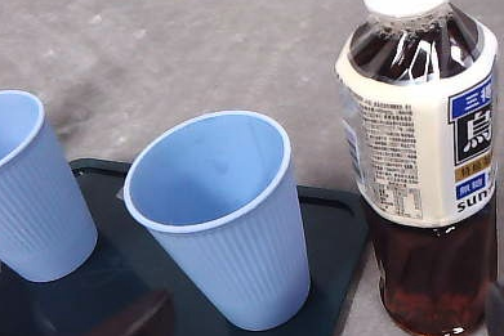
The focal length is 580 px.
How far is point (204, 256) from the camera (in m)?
0.270
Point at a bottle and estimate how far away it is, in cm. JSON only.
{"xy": [414, 67], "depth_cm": 19.9}
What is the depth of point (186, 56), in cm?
55.9
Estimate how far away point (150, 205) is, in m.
0.290
